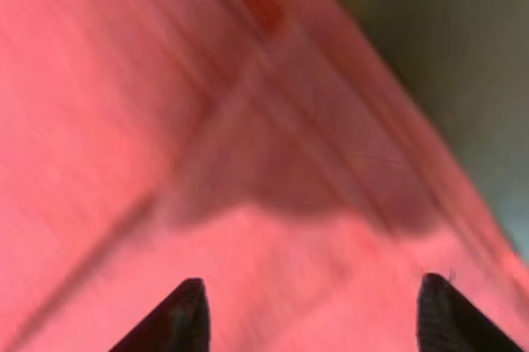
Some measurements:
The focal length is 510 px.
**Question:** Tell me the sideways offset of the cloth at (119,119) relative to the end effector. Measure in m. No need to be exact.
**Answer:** 0.05 meters to the left.

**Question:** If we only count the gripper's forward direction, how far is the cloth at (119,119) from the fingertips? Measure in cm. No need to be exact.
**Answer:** 5 centimeters.

